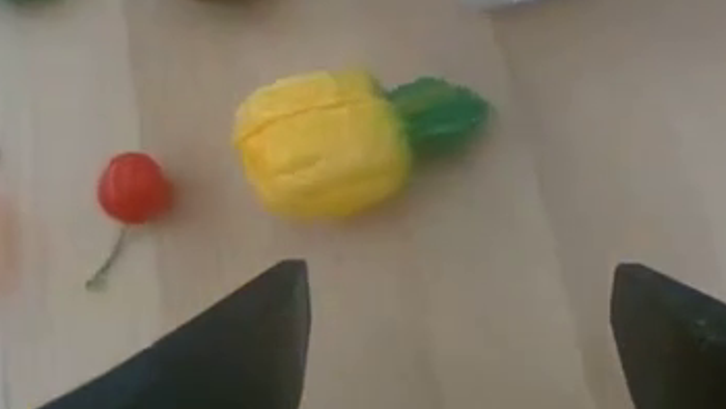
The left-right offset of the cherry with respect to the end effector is 10.9 centimeters to the left.
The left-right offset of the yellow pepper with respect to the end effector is 3.2 centimeters to the left.
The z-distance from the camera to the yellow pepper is 20.3 centimeters.
